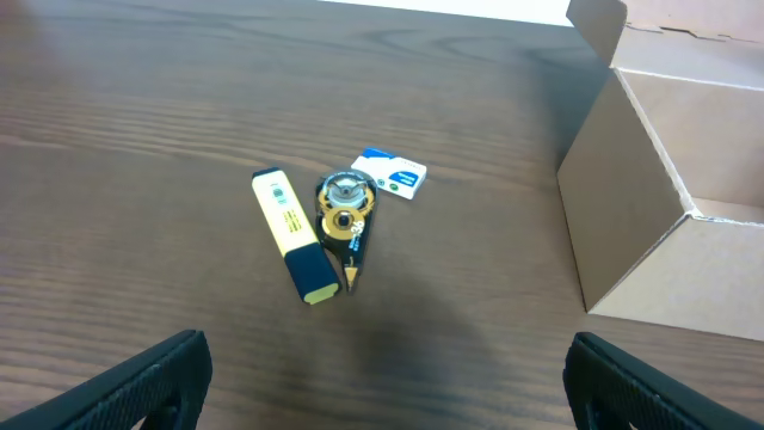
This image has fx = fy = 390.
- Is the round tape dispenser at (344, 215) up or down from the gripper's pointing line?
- down
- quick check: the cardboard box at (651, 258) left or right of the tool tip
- right
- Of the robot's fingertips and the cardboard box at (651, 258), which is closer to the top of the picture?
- the cardboard box at (651, 258)
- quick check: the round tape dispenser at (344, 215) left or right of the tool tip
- left
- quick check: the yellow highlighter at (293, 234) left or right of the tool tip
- left
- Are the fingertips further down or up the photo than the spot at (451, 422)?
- up
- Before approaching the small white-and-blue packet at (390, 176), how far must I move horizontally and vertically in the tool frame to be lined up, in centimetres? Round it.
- 1 cm right, 3 cm down
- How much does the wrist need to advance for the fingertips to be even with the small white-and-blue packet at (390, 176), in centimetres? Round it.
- 21 cm
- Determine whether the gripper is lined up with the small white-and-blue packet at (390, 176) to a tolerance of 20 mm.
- no
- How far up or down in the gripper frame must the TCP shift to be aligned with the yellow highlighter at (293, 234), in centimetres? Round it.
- 5 cm down
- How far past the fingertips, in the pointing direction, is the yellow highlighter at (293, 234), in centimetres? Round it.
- 15 cm
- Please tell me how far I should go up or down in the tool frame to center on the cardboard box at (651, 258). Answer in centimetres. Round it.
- 4 cm down
